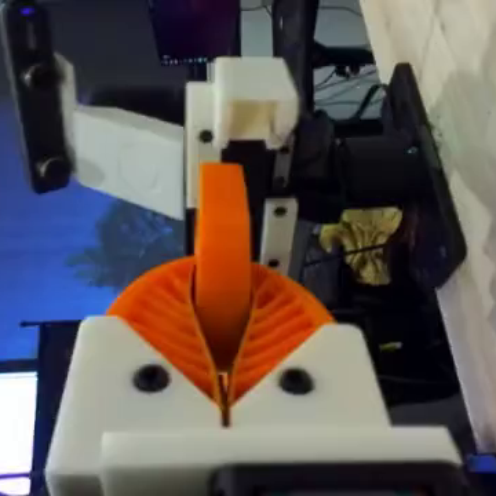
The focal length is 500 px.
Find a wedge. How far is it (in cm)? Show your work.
Pixel: (223, 233)
Opposite edges: (194, 267), (252, 267)
Span in the image = 252 - 194 = 58 px
Actual span ~ 2.0 cm
Distance = focal length * actual span / span in the image = 500 * 2.0 / 58 = 17.2 cm
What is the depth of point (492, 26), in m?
0.316
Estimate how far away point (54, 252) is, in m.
2.520
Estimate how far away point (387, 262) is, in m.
1.558
